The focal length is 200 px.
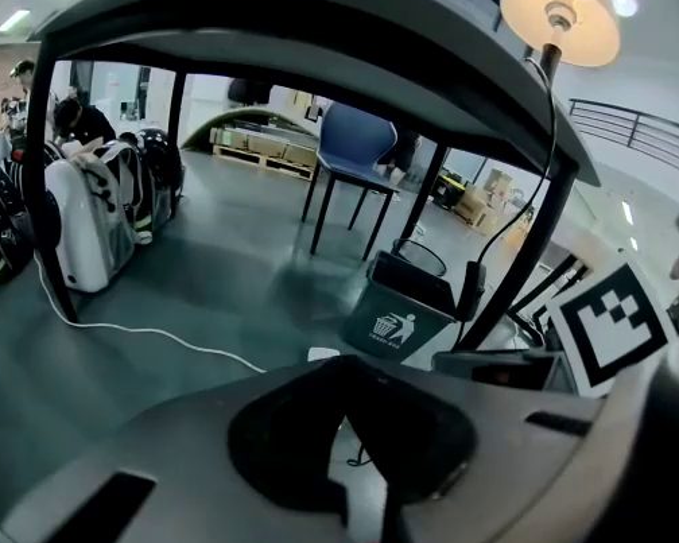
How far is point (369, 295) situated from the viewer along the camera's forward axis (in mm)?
518

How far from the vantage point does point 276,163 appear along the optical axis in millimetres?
1879

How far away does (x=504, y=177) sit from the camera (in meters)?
2.727

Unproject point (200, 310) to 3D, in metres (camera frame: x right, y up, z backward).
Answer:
(-0.438, -0.129, -0.569)

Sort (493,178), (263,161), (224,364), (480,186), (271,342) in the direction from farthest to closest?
(480,186), (493,178), (263,161), (271,342), (224,364)

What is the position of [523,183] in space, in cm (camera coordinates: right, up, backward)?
(361.1, 165.6, -296.8)

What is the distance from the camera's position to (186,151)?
167.6 centimetres

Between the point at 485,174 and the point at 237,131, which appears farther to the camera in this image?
the point at 485,174

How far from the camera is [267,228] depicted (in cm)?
104.4

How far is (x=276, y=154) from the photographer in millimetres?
1832

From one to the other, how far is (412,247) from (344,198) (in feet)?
3.715

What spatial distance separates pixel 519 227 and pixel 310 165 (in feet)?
13.043

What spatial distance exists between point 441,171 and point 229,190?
3.657m

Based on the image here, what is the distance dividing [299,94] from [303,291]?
2.900 m

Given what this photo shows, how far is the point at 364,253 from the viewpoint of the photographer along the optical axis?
1103mm

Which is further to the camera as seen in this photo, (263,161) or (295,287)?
(263,161)

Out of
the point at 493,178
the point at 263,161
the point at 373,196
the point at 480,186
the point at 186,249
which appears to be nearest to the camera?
the point at 186,249

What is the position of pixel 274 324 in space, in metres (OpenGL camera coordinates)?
(-0.209, -0.170, -0.632)

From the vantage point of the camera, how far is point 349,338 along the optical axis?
2.129 feet

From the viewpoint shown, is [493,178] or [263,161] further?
[493,178]

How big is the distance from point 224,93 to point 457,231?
3.572m

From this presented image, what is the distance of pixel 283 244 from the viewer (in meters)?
0.975

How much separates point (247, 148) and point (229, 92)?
1.184 m
